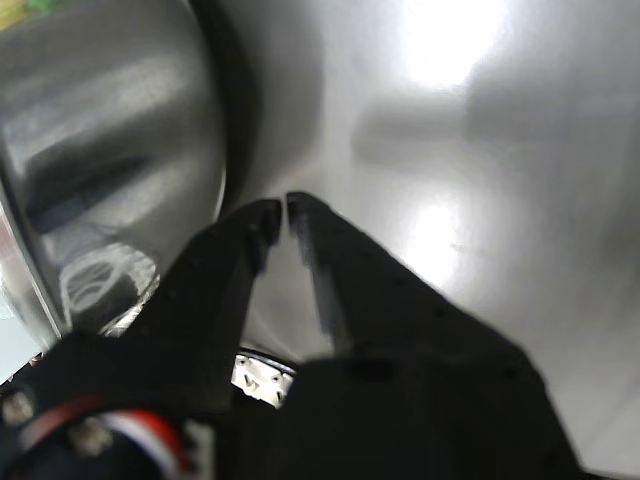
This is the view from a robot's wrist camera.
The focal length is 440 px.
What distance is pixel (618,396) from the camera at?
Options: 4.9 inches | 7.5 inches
4.9 inches
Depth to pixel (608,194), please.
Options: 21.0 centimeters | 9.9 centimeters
9.9 centimeters
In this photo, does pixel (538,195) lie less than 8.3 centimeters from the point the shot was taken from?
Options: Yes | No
No
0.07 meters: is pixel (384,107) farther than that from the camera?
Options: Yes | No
Yes
